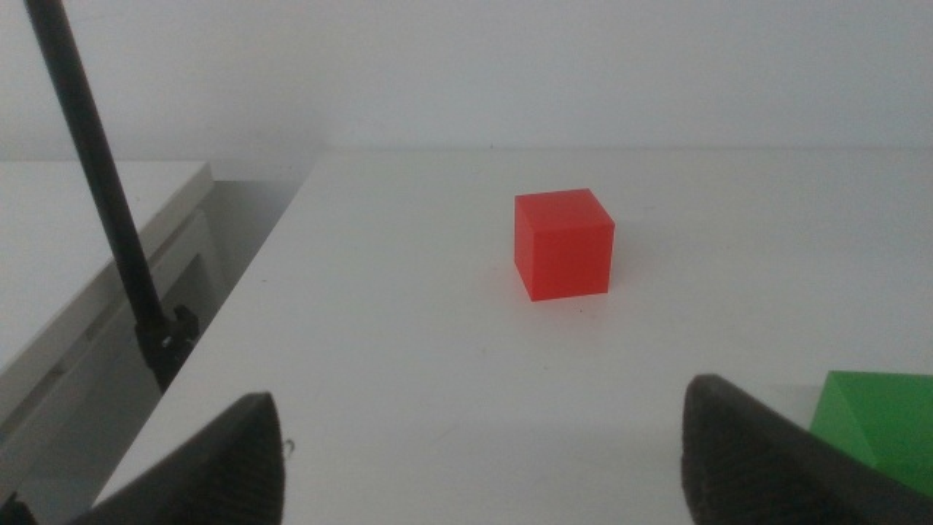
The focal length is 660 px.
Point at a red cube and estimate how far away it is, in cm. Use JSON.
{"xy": [564, 226], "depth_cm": 39.8}
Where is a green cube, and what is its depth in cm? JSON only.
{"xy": [872, 420], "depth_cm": 25.8}
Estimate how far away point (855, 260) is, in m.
0.452
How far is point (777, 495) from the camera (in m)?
0.087
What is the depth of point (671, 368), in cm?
36.3
